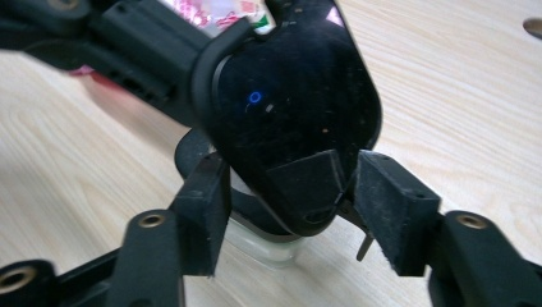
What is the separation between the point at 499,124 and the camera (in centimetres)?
24.6

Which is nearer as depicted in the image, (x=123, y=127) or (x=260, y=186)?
(x=260, y=186)

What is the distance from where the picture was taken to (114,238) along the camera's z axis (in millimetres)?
189

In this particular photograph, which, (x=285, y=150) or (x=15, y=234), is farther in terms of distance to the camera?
(x=15, y=234)

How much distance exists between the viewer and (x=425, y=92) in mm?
265

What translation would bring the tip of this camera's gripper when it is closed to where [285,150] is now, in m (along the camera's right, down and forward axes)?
(-0.003, -0.008, -0.012)

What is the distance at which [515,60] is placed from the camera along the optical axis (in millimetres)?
293

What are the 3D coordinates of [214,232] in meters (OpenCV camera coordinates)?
(-0.015, 0.021, 0.073)

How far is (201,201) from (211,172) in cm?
1.6

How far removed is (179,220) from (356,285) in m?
0.146

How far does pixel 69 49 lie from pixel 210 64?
0.035 m

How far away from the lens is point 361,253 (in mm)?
181

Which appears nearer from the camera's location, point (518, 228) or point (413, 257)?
point (413, 257)

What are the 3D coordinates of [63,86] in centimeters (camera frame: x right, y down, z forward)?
(-19.8, -6.4, 26.4)

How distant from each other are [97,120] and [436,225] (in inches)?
10.41

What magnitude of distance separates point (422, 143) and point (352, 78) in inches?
6.18

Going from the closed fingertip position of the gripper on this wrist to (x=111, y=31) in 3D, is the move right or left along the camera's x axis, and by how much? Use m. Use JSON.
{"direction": "left", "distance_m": 0.049}

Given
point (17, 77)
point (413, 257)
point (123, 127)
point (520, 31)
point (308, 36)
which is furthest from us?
point (520, 31)

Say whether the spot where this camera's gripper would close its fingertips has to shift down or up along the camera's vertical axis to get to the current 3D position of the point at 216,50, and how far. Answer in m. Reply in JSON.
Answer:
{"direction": "up", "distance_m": 0.036}

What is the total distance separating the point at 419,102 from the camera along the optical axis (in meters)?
0.258

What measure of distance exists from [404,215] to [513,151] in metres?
0.239

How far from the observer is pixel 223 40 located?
81mm

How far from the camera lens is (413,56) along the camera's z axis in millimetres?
293

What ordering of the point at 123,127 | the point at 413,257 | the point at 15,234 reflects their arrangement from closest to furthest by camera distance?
the point at 413,257
the point at 15,234
the point at 123,127

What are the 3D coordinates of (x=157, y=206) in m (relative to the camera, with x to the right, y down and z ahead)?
(-0.082, 0.039, 0.202)

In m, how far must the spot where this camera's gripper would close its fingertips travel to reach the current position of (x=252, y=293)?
0.102

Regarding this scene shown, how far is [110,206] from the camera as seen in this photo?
0.201 m
